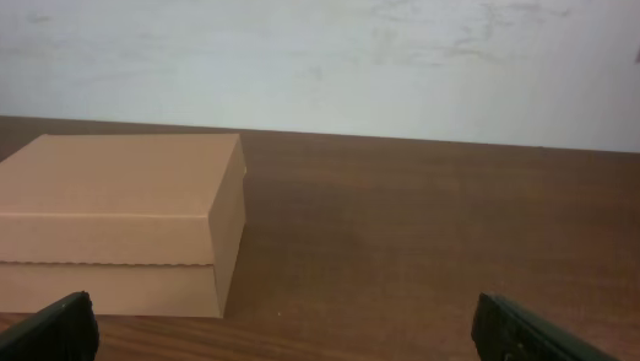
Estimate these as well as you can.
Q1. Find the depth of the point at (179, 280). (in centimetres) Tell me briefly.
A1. Looks like 28.7 centimetres.

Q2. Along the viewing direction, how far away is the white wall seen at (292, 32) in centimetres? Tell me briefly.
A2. 56.4 centimetres.

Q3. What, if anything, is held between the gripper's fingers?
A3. The gripper isn't holding anything; its fingers are open and apart.

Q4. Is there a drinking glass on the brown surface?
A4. No, there isn't one.

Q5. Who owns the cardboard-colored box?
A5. The photo can't tell us that.

